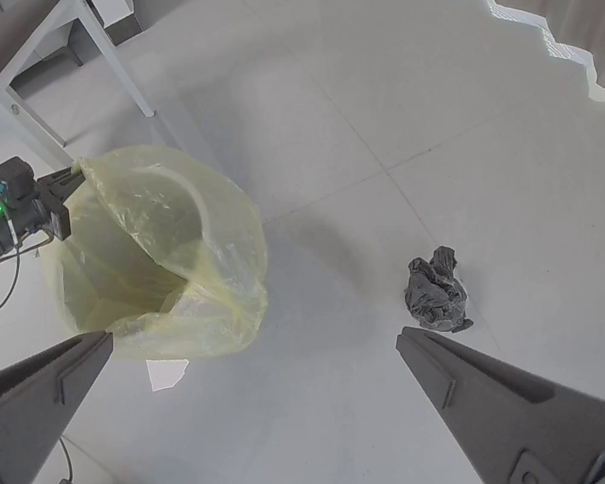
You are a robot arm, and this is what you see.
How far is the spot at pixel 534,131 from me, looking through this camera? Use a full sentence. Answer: Measured from the camera, the spot at pixel 534,131 is 59.7 cm away.
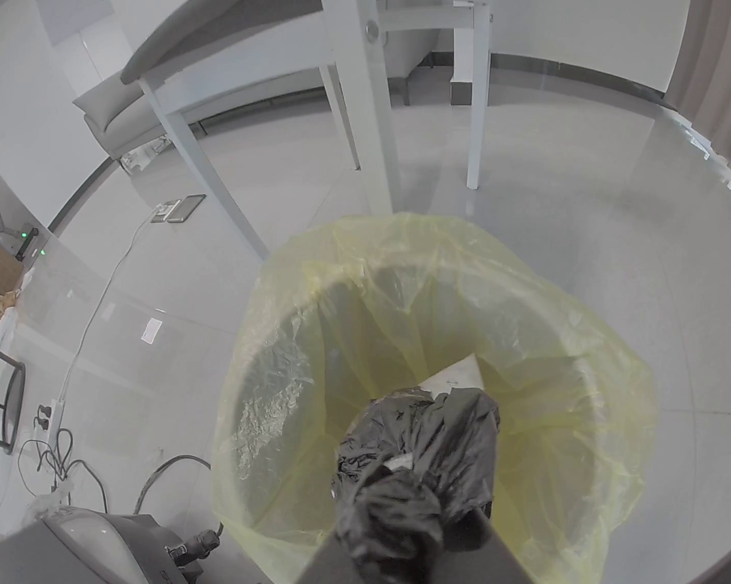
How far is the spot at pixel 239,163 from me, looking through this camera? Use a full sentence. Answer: Measured from the camera, the spot at pixel 239,163 is 96.6 cm away.
